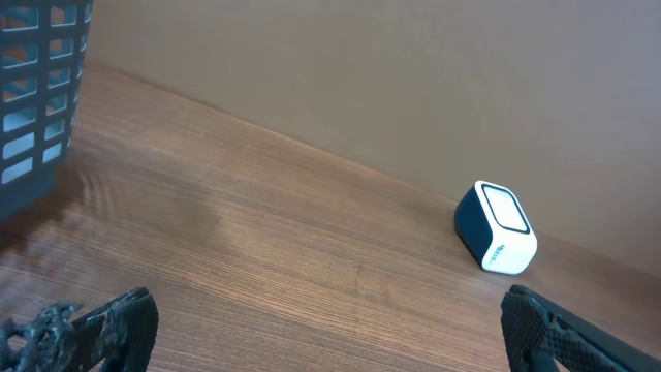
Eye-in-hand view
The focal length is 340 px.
* **the basket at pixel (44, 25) offset from gripper (L/R):** Left: 18.2 cm.
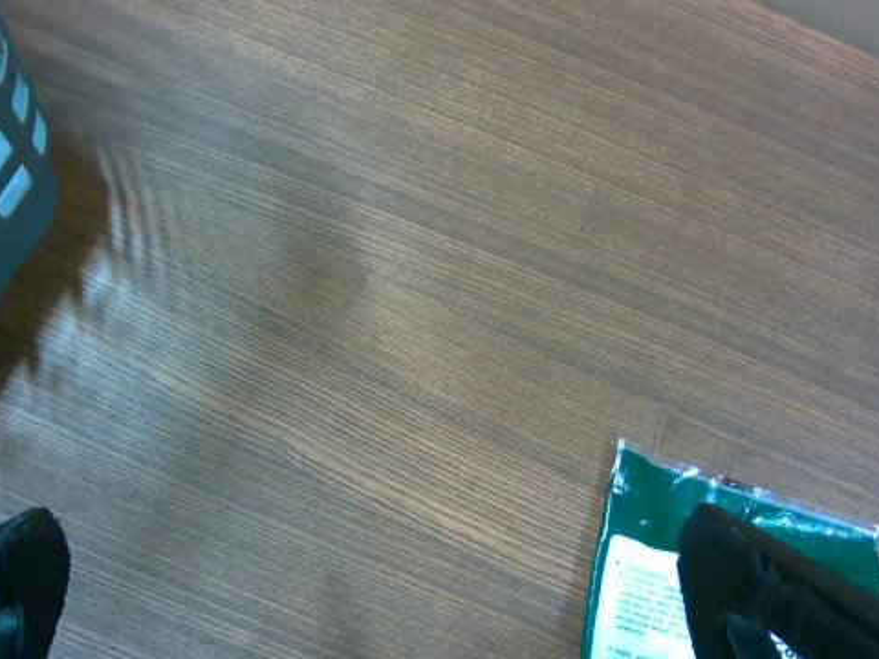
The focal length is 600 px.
* **the green packet offset from gripper (L/R):** Right: 11.3 cm.
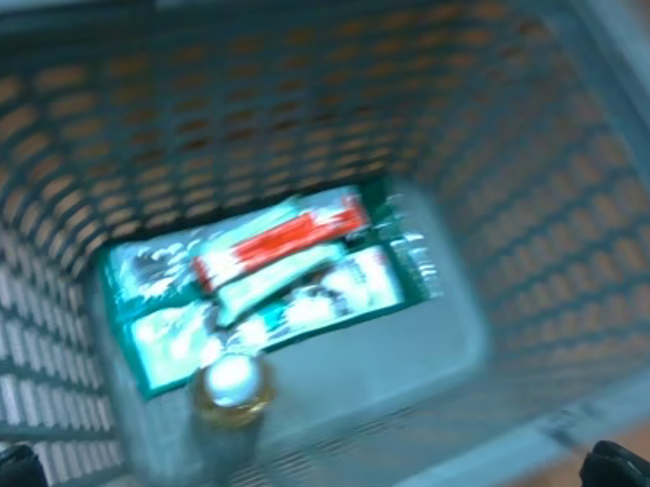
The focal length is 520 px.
* **the basket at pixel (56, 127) offset from gripper (L/R):** Left: 15.7 cm.
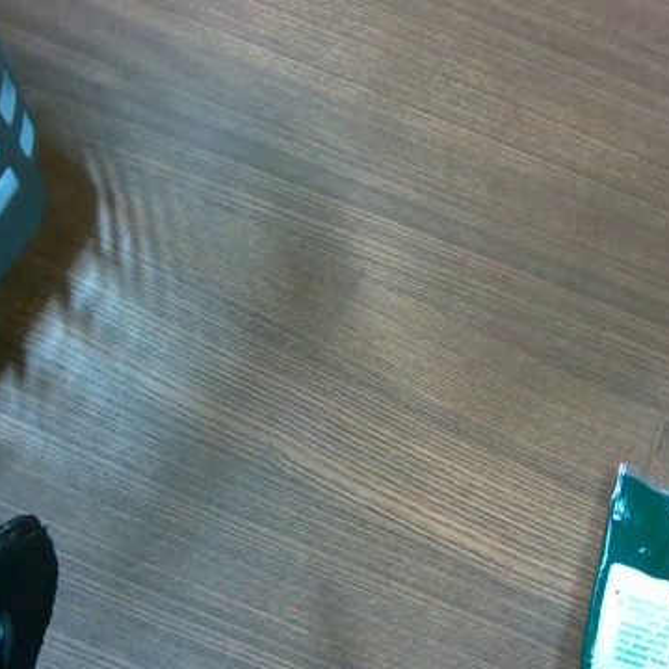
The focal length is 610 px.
* **the green packet offset from gripper (L/R):** Right: 11.5 cm.
